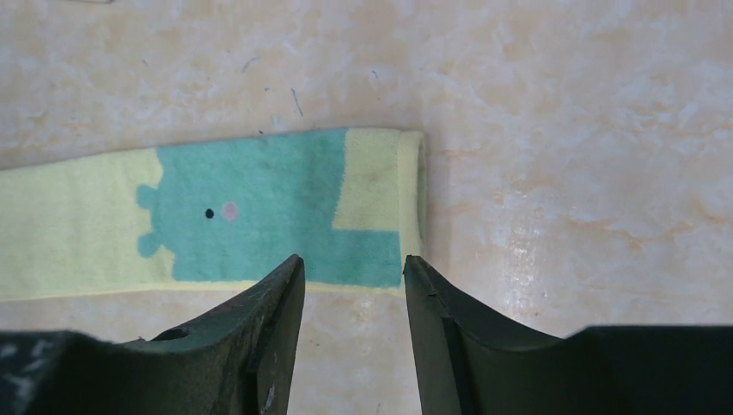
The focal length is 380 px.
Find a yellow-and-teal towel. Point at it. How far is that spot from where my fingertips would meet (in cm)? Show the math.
Where the fingertips would meet: pixel (356, 261), depth: about 14.9 cm
Yellow-and-teal towel: pixel (176, 216), depth: about 32.4 cm
Forward = object depth - fingertip depth = 32.4 - 14.9 = 17.5 cm
Right of the fingertips: about -16.2 cm
Down from the fingertips: about -1.5 cm
Total distance = sqrt(forward^2 + right^2 + down^2) = sqrt(17.5^2 + (-16.2)^2 + (-1.5)^2) = 23.9 cm
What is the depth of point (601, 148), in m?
0.251
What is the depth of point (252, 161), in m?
0.307
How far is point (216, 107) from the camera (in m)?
0.316
